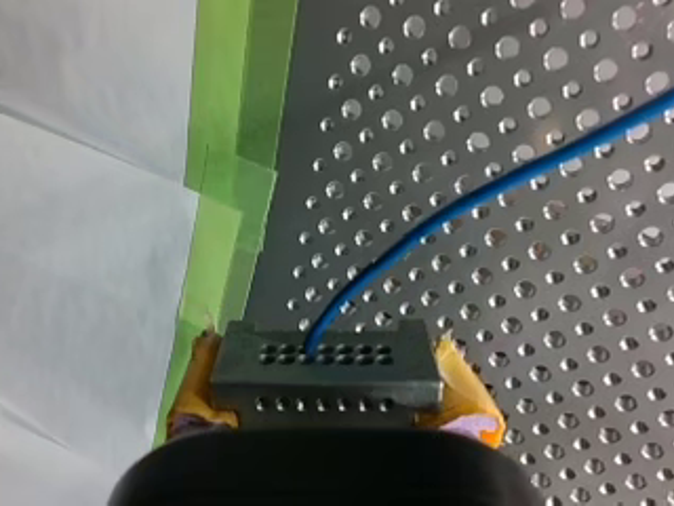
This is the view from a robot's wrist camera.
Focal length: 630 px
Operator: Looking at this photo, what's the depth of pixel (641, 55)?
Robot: ~25.6 centimetres
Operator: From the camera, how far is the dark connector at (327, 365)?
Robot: ~11.8 centimetres
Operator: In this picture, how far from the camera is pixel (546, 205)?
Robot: ~28.4 centimetres
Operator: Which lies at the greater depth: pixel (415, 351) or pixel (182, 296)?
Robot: pixel (182, 296)
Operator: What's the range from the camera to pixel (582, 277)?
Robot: ~29.0 centimetres
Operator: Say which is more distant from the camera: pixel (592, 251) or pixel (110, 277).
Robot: pixel (110, 277)
